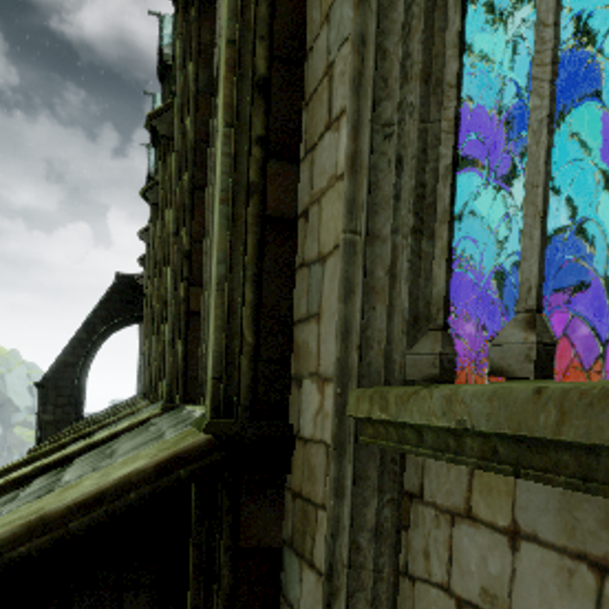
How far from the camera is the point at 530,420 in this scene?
1.85 m

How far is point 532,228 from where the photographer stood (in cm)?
269

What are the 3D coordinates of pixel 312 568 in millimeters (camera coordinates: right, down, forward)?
(40, 1486, 3815)

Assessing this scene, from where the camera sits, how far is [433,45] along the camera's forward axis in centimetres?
378

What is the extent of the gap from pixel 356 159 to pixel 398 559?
2054 mm

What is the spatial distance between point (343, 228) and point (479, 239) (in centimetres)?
73

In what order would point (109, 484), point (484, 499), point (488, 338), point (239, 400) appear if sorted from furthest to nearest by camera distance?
point (239, 400) → point (109, 484) → point (488, 338) → point (484, 499)

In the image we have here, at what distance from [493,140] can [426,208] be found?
25.8 inches

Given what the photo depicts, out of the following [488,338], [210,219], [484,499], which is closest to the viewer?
[484,499]

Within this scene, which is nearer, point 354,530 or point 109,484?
point 354,530

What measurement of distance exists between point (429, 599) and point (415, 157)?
2168 mm

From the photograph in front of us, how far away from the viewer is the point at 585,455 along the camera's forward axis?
1.68m

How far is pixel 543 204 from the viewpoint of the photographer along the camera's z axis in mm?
2678

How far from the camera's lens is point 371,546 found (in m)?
3.49

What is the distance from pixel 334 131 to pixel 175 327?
6.93m

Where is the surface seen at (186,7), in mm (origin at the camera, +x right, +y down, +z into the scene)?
(-1540, -4018, 11270)

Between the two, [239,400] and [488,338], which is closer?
[488,338]

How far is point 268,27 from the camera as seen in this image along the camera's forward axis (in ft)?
16.3

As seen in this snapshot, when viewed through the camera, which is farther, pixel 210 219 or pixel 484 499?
pixel 210 219

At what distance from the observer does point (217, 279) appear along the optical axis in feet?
15.9

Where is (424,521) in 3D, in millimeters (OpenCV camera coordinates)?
(568, 1028, 3182)

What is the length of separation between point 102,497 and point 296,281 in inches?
71.4

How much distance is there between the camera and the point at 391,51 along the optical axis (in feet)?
12.7
